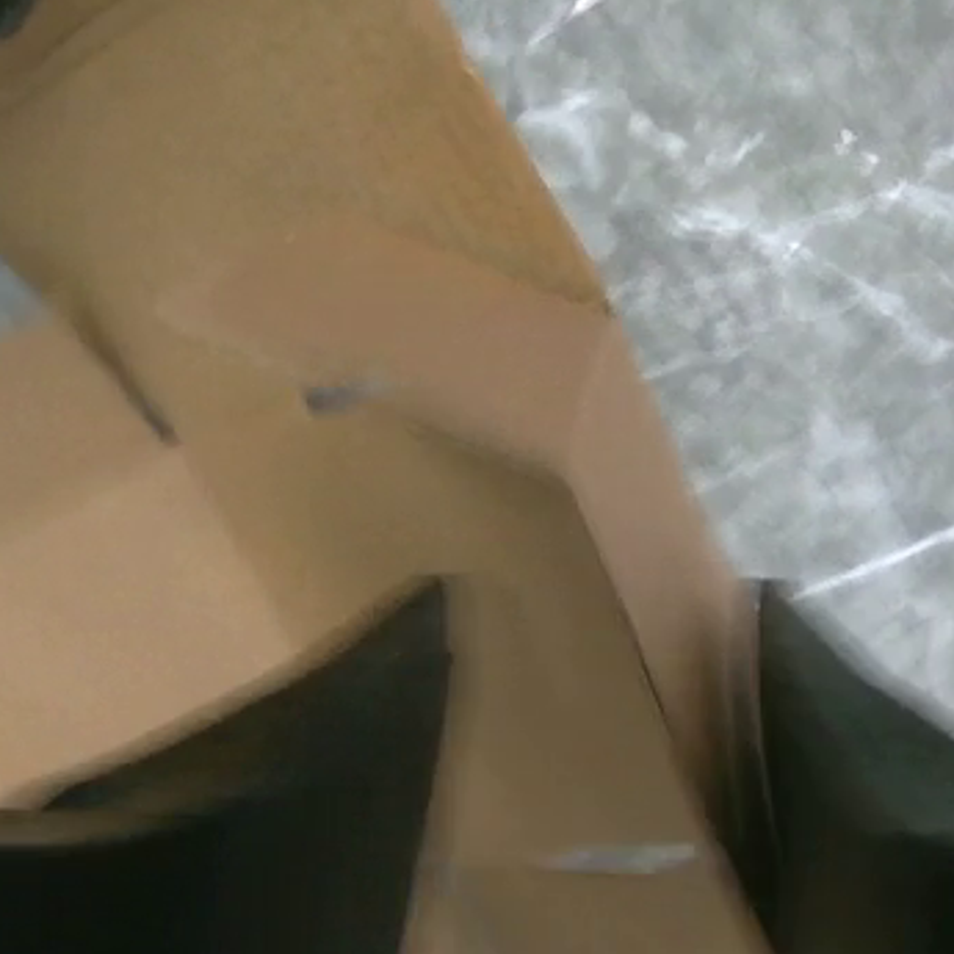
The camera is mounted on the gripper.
The cardboard at (305, 156) is positioned to the gripper's left.
Along the gripper's pointing direction, the cardboard at (305, 156) lies ahead of the fingertips by six centimetres.
